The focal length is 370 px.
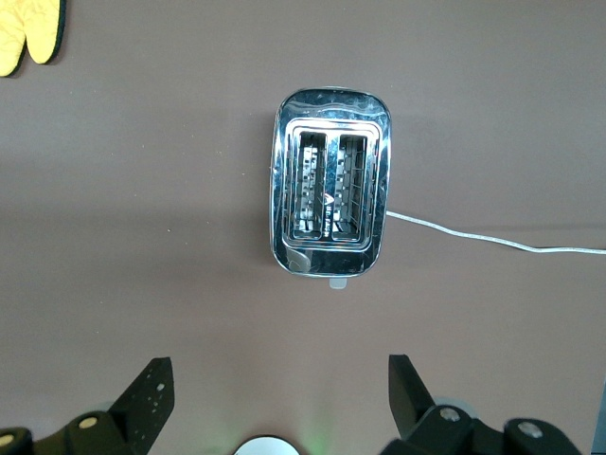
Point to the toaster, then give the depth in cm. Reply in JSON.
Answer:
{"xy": [331, 194], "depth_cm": 48.6}

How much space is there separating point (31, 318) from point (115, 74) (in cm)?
48.6

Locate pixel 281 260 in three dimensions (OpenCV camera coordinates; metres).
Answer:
(-0.032, 0.043, 0.502)

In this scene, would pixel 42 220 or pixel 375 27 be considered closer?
pixel 375 27

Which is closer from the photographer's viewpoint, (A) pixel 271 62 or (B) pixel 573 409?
(A) pixel 271 62

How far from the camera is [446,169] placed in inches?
25.79

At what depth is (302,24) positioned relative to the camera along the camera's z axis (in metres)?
0.611

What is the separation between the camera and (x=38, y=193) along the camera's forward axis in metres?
0.654

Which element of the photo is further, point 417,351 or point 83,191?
point 417,351

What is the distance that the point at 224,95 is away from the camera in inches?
24.80

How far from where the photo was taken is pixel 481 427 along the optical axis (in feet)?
0.346

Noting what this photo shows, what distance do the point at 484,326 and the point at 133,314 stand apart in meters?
0.680

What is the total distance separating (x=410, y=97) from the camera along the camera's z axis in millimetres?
633

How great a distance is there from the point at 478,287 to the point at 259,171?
46.6cm

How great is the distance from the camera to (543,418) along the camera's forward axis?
74.8cm

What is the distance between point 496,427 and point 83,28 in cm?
107.7

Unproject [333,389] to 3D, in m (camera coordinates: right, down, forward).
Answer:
(0.057, 0.321, 0.732)

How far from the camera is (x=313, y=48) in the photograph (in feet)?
2.027
